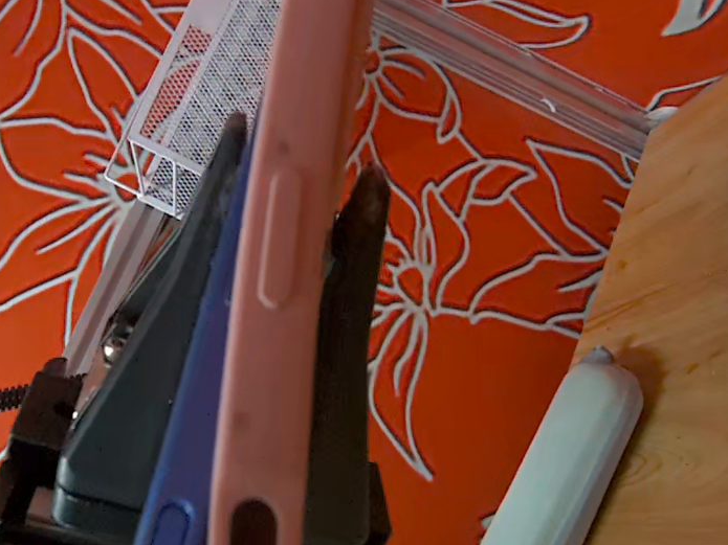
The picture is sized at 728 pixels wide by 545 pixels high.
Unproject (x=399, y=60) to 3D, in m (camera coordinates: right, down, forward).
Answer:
(0.032, -0.212, 0.798)

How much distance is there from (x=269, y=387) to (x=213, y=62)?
581mm

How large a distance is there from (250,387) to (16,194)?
0.686 m

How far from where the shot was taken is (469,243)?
2.515 ft

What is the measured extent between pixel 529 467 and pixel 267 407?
1.696 feet

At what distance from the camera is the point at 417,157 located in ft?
2.547

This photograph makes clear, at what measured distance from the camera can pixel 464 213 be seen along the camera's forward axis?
30.44 inches

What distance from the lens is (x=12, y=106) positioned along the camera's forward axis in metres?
0.685

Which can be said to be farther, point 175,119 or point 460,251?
point 460,251

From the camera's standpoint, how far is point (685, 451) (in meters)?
0.473

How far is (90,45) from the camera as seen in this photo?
720 millimetres

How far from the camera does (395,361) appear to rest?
0.719 m

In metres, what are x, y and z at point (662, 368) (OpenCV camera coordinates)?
(0.211, 0.068, 0.544)

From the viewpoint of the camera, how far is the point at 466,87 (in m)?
0.808

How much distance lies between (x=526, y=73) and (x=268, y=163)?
0.758 m

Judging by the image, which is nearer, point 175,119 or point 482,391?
point 175,119

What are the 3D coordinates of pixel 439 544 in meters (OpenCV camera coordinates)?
(0.070, 0.248, 0.684)

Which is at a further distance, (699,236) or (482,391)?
(482,391)

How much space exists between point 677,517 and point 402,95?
0.487 m

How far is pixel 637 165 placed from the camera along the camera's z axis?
0.826 meters

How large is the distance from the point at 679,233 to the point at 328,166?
59.2 centimetres
